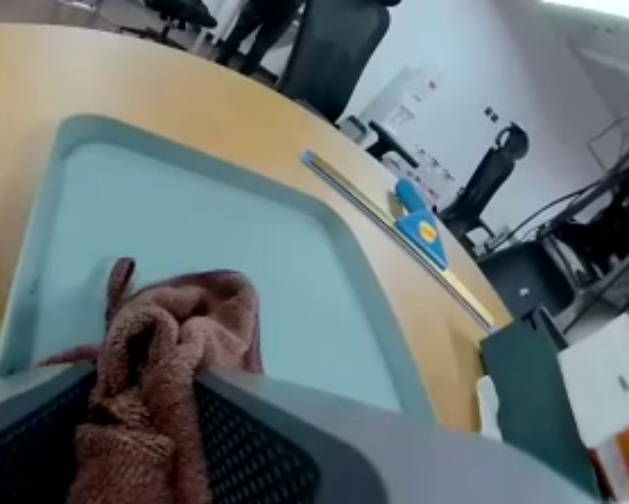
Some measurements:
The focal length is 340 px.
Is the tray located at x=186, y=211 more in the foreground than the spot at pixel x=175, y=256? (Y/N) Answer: N
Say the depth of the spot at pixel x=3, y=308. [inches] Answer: approx. 3.4 inches
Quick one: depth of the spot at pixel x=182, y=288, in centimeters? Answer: approx. 13.5 centimeters
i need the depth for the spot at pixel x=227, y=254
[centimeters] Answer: approx. 19.7 centimeters
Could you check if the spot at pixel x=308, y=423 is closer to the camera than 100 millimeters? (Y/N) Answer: Y
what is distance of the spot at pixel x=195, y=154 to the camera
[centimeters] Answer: approx. 21.6 centimeters
